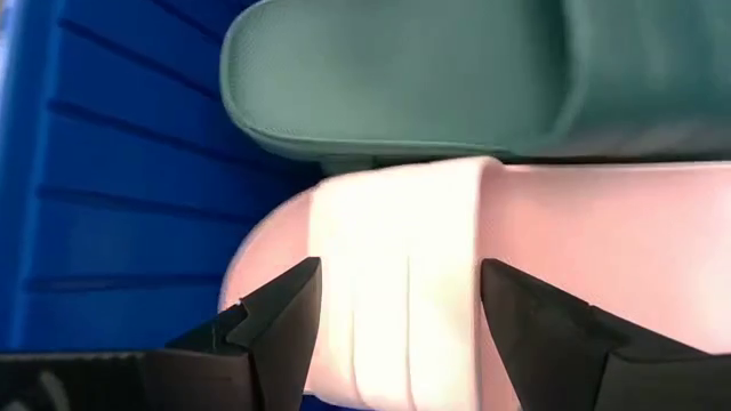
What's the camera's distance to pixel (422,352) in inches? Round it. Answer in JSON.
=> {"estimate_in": 5}
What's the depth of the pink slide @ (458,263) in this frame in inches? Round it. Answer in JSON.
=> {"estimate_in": 5}
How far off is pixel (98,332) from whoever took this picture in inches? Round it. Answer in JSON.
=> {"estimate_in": 5}
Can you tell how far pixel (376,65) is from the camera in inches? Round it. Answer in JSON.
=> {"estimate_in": 6}
